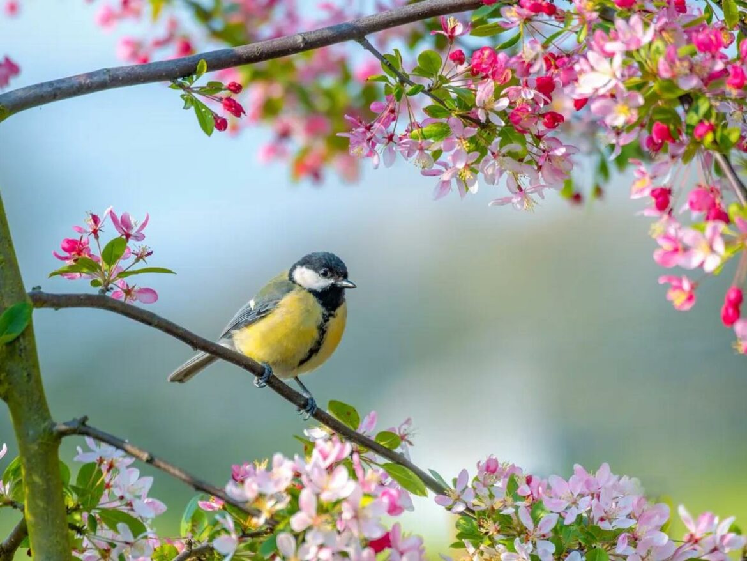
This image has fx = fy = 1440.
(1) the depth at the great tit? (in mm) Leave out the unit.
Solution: 803
